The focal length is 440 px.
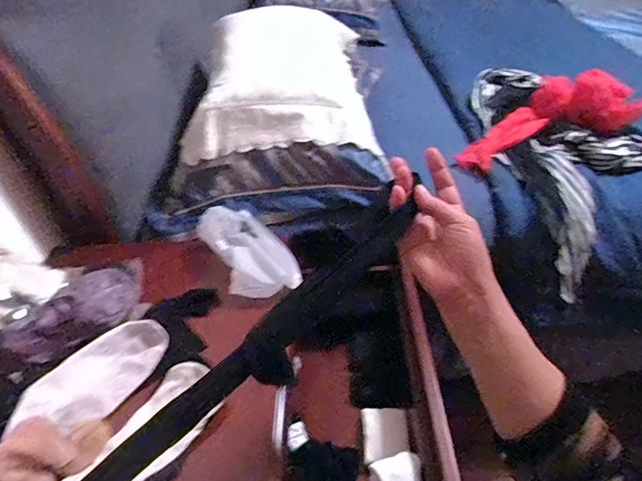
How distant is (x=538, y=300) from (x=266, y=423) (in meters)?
0.598

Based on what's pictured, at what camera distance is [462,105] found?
3.536 feet

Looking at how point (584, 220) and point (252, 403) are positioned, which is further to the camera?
point (584, 220)

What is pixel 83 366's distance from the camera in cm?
56.5

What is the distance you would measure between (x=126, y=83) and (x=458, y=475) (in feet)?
2.842

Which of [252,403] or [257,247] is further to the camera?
[257,247]

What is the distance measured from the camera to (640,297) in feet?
2.609

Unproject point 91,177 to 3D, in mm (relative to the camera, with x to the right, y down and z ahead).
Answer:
(-389, -108, 780)

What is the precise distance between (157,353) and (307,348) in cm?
25.9

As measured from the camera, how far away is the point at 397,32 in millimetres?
1640

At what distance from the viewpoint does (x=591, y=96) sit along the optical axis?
0.909 m

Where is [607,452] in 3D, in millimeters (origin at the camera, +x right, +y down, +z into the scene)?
(242, 180, 362)

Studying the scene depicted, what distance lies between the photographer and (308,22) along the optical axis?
3.677 ft

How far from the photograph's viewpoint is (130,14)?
2.925 feet

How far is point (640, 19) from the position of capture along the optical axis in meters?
1.541

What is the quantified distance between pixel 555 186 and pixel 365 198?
14.30 inches

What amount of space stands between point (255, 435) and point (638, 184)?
80.0 centimetres

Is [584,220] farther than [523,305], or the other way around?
[523,305]

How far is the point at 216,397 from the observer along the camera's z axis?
556mm

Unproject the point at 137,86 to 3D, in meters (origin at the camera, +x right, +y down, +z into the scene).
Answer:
(-0.361, -0.305, 0.899)

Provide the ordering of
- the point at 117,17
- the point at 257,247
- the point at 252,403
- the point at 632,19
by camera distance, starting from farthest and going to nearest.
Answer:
the point at 632,19 → the point at 117,17 → the point at 257,247 → the point at 252,403

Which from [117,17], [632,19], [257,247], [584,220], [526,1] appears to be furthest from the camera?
[526,1]

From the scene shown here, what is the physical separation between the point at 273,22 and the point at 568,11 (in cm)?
115.2
